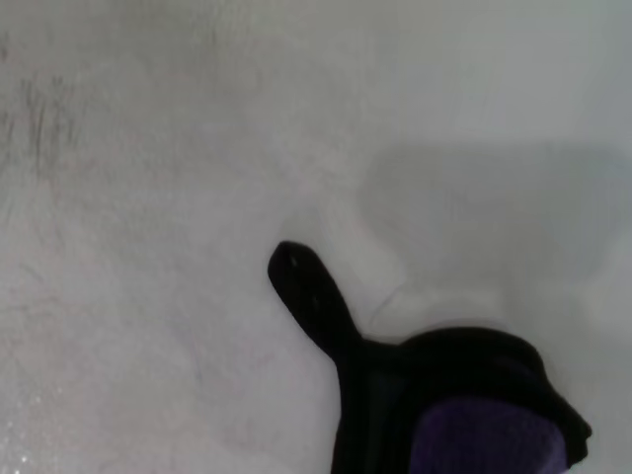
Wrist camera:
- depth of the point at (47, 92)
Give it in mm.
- 180 mm.
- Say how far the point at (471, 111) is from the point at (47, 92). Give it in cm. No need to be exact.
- 14 cm.
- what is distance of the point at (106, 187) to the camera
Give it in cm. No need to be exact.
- 18 cm.
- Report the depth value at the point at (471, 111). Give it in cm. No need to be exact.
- 21 cm.
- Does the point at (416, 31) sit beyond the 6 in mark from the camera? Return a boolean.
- True
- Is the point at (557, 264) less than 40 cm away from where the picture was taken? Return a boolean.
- True
